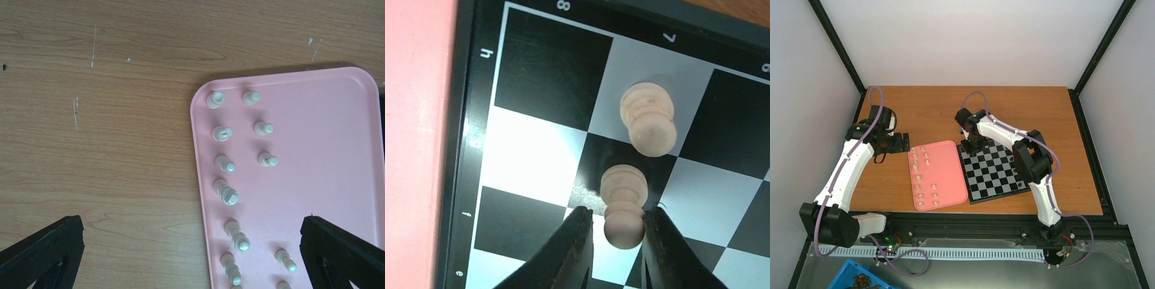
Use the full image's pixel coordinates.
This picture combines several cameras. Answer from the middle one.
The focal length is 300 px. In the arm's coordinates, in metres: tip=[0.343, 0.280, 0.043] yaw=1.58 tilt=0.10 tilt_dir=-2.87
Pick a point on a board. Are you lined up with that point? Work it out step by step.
Board: pixel (740, 125)
Spot straight below the gripper: (621, 223)
Error right in the image ≈ 0.038 m
Error up in the image ≈ 0.030 m
Image right, in the arm's axes = (cos(yaw), sin(yaw)) = (cos(1.58), sin(1.58)) = (-0.009, 1.000)
Image up, in the arm's axes = (-sin(yaw), cos(yaw)) = (-1.000, -0.009)
Move = error right × image right + error up × image up = 0.038 × (-0.009, 1.000) + 0.030 × (-1.000, -0.009) = (-0.030, 0.038) m
Target = tip + move = (0.343, 0.280) + (-0.030, 0.038) = (0.313, 0.318) m
Length of the move = √((-0.030)² + 0.038²) = 0.048 m
Lined up (within 0.02 m)? 0.048 ≥ 0.02, so no
